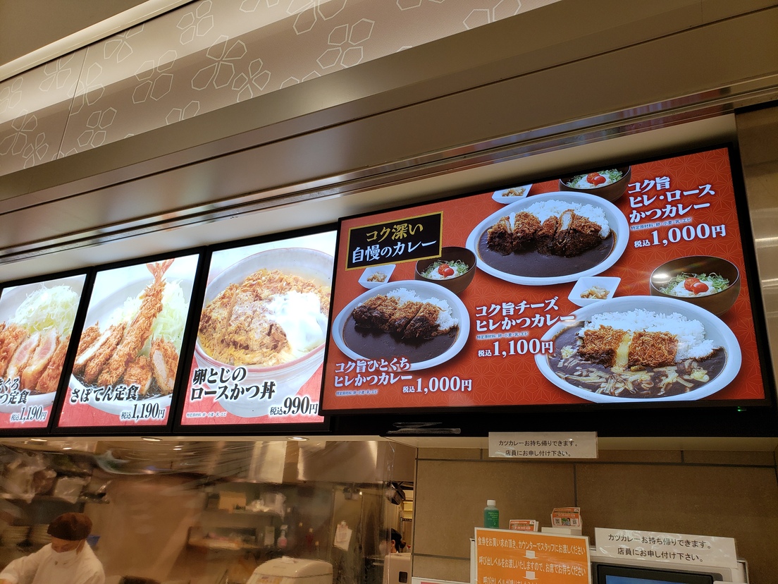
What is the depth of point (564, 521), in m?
1.596
